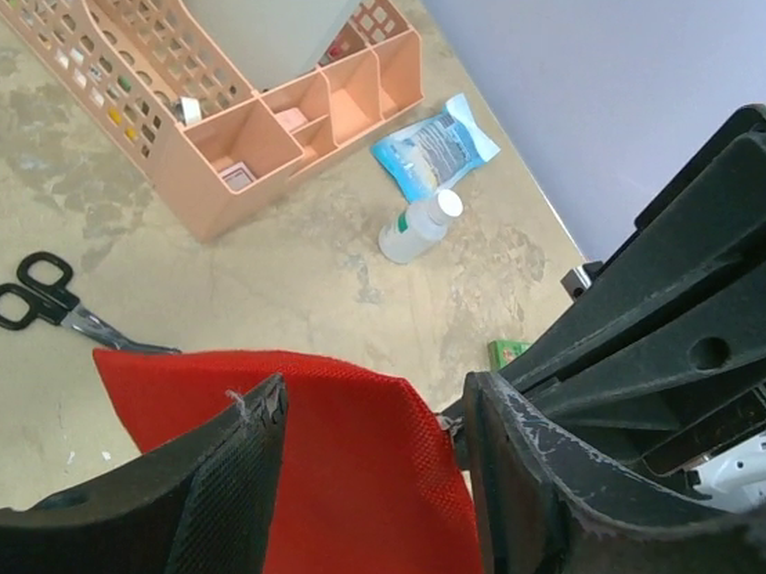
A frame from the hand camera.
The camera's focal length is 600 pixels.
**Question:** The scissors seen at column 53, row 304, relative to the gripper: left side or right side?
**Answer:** Left.

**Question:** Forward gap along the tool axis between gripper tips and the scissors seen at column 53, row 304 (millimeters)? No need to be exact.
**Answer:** 195mm.

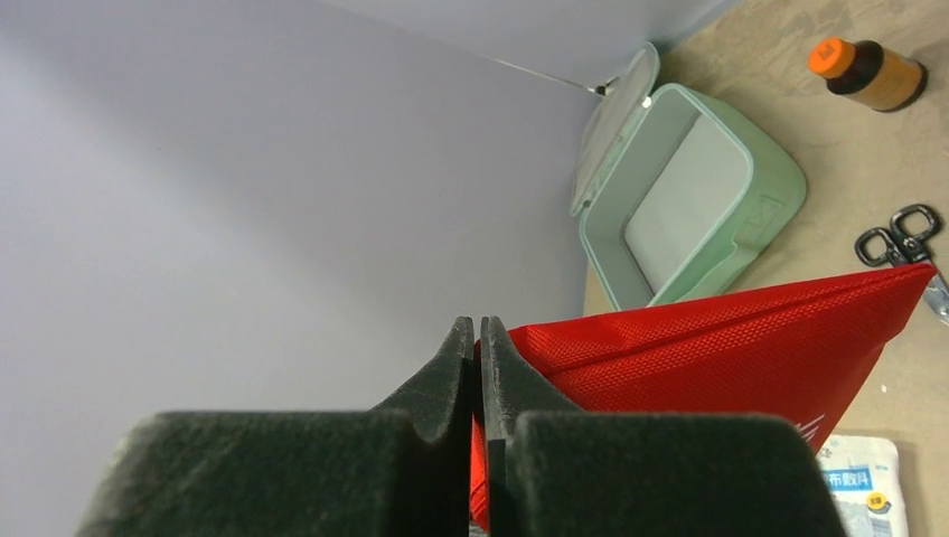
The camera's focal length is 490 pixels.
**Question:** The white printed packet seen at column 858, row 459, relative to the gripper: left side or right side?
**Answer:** Right.

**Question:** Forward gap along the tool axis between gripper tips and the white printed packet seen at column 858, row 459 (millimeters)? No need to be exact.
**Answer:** 50mm.

